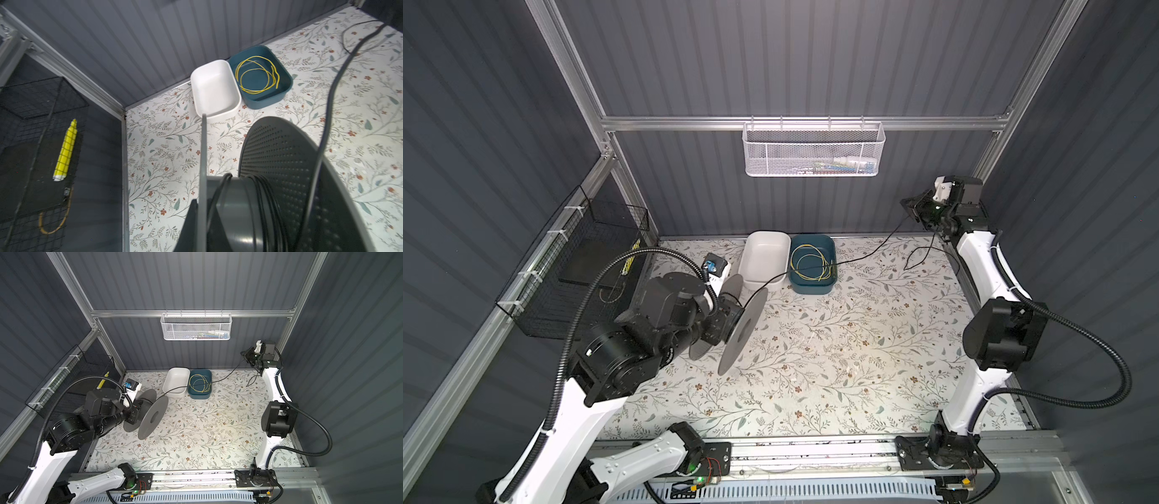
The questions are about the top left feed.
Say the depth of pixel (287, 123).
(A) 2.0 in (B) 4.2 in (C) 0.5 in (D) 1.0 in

B

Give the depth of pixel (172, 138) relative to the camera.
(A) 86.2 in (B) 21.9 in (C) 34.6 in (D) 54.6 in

B

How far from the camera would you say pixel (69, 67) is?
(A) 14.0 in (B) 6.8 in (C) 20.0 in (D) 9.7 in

C

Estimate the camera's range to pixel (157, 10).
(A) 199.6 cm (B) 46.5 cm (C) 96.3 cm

B

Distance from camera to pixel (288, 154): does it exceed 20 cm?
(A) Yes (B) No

B

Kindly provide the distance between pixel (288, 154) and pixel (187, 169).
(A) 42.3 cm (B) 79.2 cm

A

